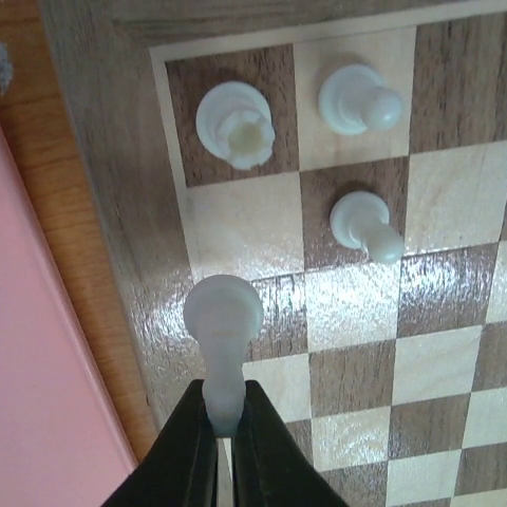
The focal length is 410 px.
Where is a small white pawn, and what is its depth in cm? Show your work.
Pixel: (357, 102)
Opposite edges: (333, 130), (383, 78)
Size in pixels = √((383 - 333)² + (130 - 78)²) = 72 px
True size ≈ 1.6 cm
Distance from the camera = focal length · true size / size in pixels = 410 · 1.6 / 72 = 9.1 cm
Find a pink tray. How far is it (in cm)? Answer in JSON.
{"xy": [2, 419], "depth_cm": 16.5}
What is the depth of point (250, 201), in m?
0.111
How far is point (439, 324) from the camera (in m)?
0.135
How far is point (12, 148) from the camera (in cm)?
12.3
